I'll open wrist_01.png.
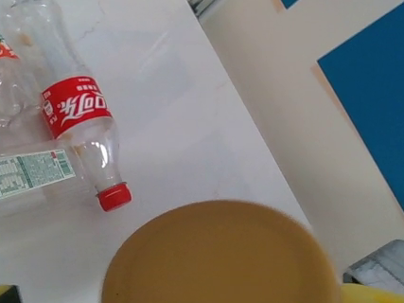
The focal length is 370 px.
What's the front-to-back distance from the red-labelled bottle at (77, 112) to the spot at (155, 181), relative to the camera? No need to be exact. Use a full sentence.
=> Subtracting the depth of the red-labelled bottle at (77, 112) from that of the spot at (155, 181) gives 111 mm.
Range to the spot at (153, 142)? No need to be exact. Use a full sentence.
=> The range from the camera to the spot at (153, 142) is 470 mm.
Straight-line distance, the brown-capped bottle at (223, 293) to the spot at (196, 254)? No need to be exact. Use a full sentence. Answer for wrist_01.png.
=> Measured in 3D, the distance from the brown-capped bottle at (223, 293) to the spot at (196, 254) is 10 mm.
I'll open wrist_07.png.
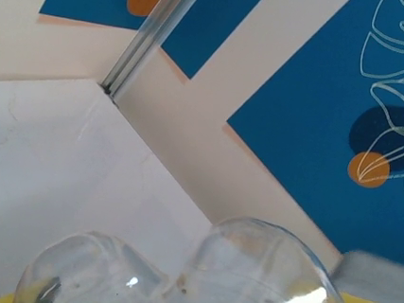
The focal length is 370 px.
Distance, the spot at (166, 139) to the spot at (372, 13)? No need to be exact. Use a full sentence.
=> The spot at (372, 13) lies at a distance from the spot at (166, 139) of about 432 mm.
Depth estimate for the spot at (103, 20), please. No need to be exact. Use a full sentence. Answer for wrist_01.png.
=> The spot at (103, 20) lies at roughly 510 mm from the camera.
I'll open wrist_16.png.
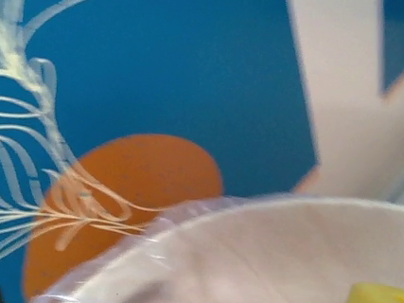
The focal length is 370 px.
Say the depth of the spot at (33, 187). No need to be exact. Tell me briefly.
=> The depth of the spot at (33, 187) is 195 mm.
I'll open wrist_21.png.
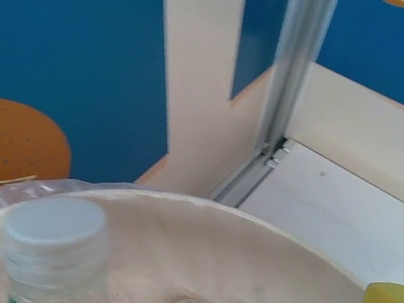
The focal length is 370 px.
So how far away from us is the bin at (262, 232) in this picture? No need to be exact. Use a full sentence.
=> Looking through the camera, the bin at (262, 232) is about 164 mm away.
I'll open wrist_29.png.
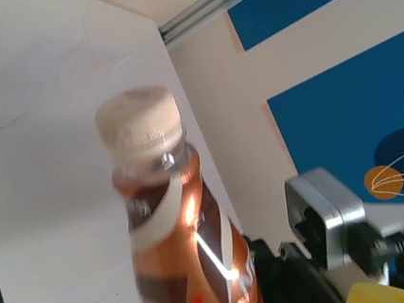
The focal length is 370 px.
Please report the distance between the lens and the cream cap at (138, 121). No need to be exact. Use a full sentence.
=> The cream cap at (138, 121) is at a depth of 133 mm.
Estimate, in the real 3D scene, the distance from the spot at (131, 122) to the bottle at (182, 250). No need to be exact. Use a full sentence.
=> The distance from the spot at (131, 122) to the bottle at (182, 250) is 58 mm.
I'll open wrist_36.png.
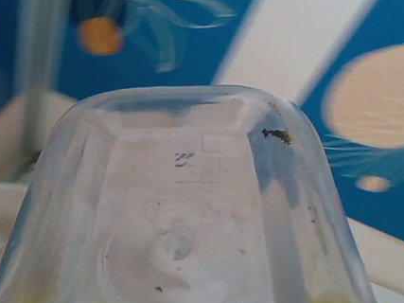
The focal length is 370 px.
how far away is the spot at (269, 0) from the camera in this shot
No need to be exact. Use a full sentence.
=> Looking through the camera, the spot at (269, 0) is about 487 mm away.
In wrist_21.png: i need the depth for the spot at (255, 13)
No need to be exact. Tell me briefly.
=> The scene depth at the spot at (255, 13) is 386 mm.
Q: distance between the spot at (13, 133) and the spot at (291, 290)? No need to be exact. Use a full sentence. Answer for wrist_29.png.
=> The real-world distance between the spot at (13, 133) and the spot at (291, 290) is approximately 308 mm.
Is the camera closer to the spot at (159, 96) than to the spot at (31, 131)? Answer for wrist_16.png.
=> No
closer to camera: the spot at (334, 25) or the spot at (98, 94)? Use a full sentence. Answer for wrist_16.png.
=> Out of the spot at (334, 25) and the spot at (98, 94), closest to the camera is the spot at (98, 94).
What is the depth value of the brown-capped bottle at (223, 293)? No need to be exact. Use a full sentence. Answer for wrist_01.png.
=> The z-distance from the camera to the brown-capped bottle at (223, 293) is 71 mm.
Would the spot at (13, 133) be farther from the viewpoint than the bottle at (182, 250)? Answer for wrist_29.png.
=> Yes
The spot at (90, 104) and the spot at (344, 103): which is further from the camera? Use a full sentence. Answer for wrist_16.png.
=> Between the spot at (344, 103) and the spot at (90, 104), the one that lies farther from the camera is the spot at (344, 103).
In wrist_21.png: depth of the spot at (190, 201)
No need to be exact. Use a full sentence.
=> Measured from the camera, the spot at (190, 201) is 166 mm away.
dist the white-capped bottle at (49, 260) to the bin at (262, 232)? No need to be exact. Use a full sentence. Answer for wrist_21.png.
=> Measured point to point, the white-capped bottle at (49, 260) and the bin at (262, 232) are 89 mm apart.
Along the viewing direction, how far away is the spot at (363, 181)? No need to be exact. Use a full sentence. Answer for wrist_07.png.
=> Relative to the camera, the spot at (363, 181) sits at a depth of 644 mm.
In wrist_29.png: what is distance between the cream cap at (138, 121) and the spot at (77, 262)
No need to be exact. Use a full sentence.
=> The actual distance between the cream cap at (138, 121) and the spot at (77, 262) is close to 296 mm.
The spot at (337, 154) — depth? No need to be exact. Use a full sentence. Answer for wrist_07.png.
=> Looking through the camera, the spot at (337, 154) is about 656 mm away.
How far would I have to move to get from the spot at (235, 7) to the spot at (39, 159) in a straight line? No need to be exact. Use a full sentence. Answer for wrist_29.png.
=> The direct distance between the spot at (235, 7) and the spot at (39, 159) works out to 557 mm.
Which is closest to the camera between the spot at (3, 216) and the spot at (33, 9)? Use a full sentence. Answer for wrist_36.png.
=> Of the spot at (3, 216) and the spot at (33, 9), nearest the camera position is the spot at (3, 216).
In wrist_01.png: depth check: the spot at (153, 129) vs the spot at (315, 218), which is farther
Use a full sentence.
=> Of the spot at (153, 129) and the spot at (315, 218), the one sitting further away is the spot at (315, 218).
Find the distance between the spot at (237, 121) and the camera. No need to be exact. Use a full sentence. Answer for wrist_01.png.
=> The picture puts the spot at (237, 121) at a depth of 643 mm.
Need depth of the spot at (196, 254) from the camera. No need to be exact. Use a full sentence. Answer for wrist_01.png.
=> The z-distance from the camera to the spot at (196, 254) is 76 mm.
